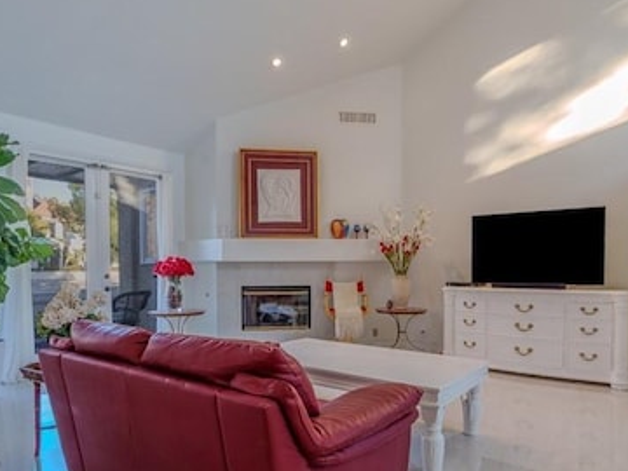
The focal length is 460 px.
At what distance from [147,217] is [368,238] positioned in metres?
2.80

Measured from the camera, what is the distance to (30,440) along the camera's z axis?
301 cm

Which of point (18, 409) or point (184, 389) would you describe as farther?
point (18, 409)

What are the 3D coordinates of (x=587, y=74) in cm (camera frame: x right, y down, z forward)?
(275, -160, 456)

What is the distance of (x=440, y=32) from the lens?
5.81 metres

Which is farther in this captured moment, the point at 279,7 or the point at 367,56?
the point at 367,56

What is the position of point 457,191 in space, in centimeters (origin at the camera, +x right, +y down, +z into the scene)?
(175, -52, 547)

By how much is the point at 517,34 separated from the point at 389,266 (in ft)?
9.80

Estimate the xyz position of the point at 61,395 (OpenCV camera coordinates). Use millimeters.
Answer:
(-1227, 796, 2320)

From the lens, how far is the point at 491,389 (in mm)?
3812

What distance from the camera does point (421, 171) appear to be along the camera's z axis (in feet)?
19.1

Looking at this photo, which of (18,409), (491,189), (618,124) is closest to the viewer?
(18,409)

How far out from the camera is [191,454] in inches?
65.2

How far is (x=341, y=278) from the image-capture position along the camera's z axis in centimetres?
588

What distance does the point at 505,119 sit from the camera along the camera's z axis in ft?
16.9

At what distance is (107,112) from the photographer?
16.7ft

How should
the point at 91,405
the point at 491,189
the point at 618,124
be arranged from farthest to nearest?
the point at 491,189, the point at 618,124, the point at 91,405

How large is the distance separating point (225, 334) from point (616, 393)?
423 centimetres

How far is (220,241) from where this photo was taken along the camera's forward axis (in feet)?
18.4

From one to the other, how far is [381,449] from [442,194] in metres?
4.24

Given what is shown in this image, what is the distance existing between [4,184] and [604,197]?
5.29 metres

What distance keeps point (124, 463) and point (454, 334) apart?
3496 mm

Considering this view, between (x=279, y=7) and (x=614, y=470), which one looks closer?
(x=614, y=470)
